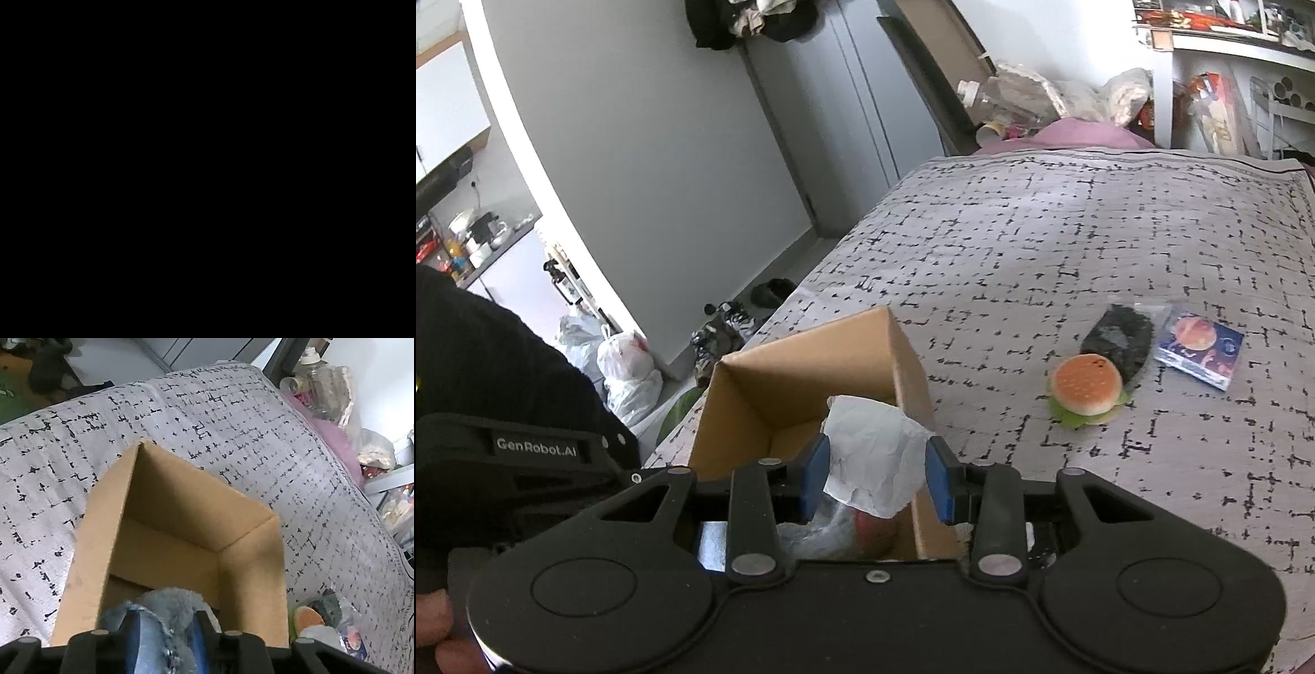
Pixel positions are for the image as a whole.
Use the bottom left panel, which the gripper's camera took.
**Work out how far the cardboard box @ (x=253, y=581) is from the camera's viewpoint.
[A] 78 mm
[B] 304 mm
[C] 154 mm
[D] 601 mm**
B

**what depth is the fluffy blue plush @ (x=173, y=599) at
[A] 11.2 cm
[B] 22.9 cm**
B

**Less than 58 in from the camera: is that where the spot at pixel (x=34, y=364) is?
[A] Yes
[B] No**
A

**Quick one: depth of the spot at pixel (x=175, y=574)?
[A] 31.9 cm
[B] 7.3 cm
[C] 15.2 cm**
A

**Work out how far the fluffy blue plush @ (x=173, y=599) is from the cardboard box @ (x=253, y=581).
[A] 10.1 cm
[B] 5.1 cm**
A

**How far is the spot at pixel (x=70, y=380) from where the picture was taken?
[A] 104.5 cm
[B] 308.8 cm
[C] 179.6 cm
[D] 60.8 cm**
A

